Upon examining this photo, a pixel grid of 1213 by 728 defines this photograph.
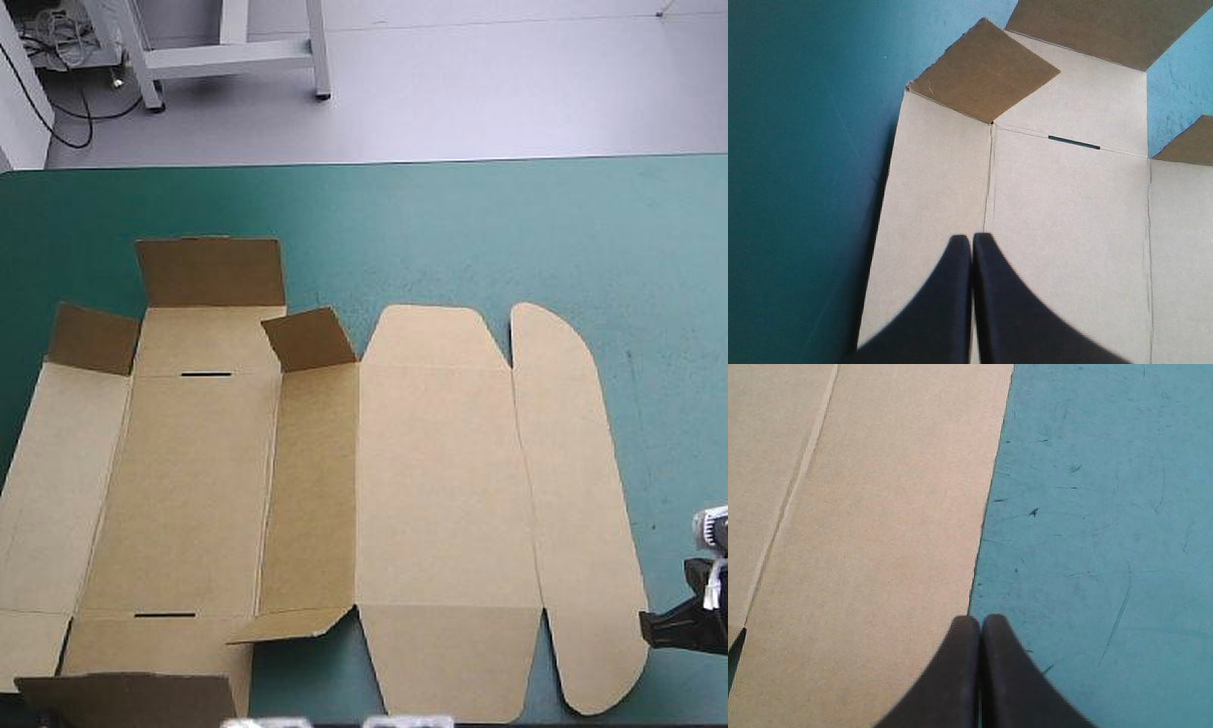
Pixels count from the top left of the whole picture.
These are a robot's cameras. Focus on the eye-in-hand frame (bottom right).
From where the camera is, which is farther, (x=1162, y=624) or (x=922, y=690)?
(x=1162, y=624)

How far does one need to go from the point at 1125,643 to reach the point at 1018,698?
0.526 feet

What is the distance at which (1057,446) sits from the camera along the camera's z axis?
10.08 inches

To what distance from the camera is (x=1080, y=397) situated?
264mm

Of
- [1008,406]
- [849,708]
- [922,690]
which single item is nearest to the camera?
[922,690]

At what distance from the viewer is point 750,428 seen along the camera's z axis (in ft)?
0.854

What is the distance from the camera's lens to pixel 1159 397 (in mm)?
263

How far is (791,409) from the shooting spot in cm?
26.3

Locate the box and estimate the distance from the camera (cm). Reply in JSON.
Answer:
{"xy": [856, 508], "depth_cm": 24.7}

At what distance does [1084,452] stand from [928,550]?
9.8 cm

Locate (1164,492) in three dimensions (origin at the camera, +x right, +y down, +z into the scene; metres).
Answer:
(0.100, -0.028, 0.248)

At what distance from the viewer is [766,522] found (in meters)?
0.245

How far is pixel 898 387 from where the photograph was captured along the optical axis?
26.6cm

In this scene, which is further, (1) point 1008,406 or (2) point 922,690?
(1) point 1008,406

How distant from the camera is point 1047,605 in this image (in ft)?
0.764

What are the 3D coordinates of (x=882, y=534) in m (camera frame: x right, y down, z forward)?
(-0.045, -0.006, 0.243)

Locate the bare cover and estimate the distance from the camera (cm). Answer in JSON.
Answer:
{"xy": [1128, 508], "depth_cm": 24.6}

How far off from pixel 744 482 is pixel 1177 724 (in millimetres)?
239

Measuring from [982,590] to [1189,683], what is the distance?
0.103 metres
